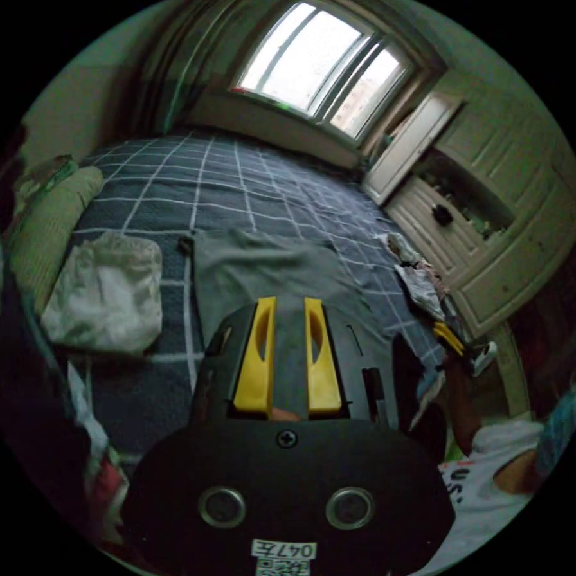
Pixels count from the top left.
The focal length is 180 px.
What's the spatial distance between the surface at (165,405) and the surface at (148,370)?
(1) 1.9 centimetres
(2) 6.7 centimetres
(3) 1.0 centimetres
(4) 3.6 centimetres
(2)

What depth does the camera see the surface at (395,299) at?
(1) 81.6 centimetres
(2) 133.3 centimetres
(1)

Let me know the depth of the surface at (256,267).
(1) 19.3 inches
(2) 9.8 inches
(1)

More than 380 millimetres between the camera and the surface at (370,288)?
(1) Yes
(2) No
(1)

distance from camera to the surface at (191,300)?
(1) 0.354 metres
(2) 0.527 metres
(1)

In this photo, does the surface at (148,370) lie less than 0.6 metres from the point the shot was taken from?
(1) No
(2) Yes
(2)

